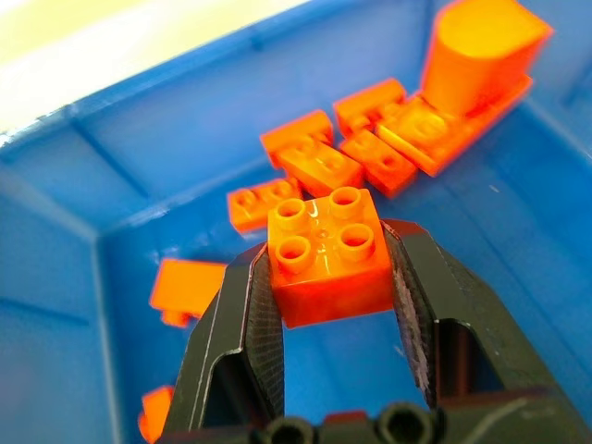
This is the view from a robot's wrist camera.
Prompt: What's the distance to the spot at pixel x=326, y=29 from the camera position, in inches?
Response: Approx. 5.9 in.

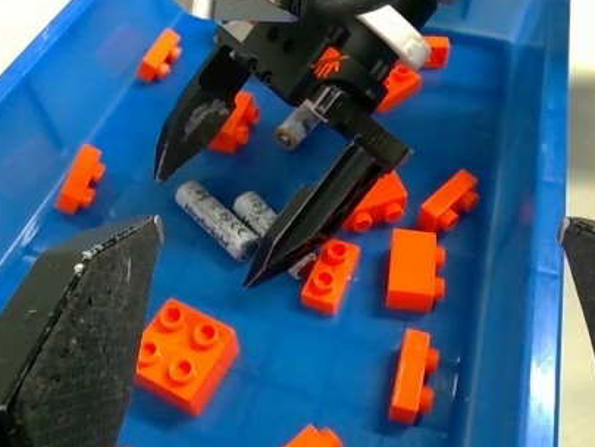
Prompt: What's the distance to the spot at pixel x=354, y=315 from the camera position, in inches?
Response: Approx. 9.3 in.

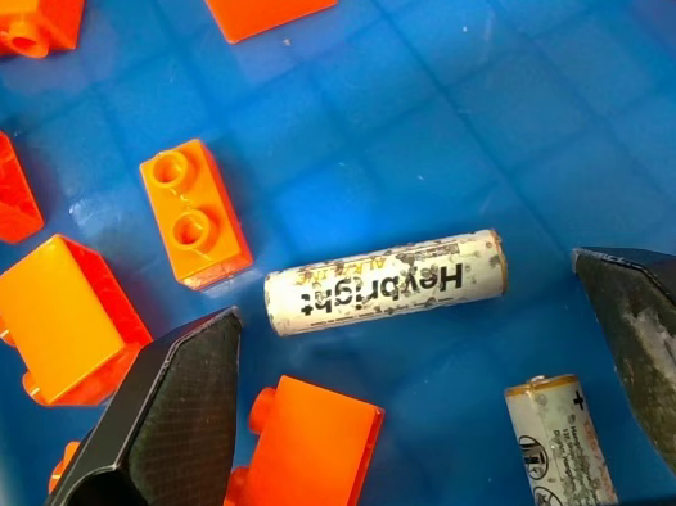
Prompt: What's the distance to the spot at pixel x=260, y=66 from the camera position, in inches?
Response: Approx. 5.1 in.

